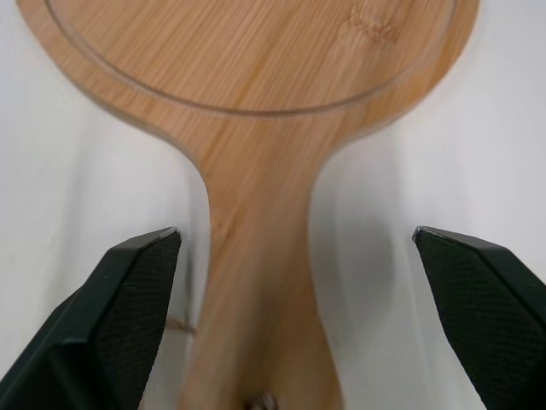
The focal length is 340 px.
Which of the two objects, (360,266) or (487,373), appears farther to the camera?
(360,266)

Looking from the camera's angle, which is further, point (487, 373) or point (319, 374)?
point (319, 374)

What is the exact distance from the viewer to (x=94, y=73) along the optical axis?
0.374 feet

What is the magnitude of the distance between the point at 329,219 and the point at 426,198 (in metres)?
0.037

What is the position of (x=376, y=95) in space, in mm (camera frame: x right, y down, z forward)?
(38, -40, 120)

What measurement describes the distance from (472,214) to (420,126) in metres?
0.038

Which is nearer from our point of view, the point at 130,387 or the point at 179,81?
the point at 130,387

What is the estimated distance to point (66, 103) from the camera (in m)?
0.116

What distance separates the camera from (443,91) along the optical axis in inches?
5.17

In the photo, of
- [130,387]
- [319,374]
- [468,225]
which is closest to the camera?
[130,387]

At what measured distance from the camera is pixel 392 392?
9.4 cm

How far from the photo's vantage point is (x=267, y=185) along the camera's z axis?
0.104 metres

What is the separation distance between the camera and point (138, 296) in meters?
0.071

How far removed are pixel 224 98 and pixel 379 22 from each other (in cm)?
6.9

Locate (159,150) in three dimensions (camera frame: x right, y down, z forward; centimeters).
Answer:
(-3.8, -1.8, 11.3)

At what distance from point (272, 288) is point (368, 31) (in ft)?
0.338

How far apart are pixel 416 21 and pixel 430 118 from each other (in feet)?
0.130

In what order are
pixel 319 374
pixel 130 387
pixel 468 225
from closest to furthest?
pixel 130 387, pixel 319 374, pixel 468 225

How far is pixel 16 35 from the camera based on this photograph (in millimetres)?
126

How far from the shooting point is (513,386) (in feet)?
0.207

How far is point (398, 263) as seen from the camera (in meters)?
0.107

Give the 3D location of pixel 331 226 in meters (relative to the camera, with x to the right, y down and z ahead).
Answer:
(0.019, 0.007, 0.106)

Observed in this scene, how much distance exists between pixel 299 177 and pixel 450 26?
0.304 ft
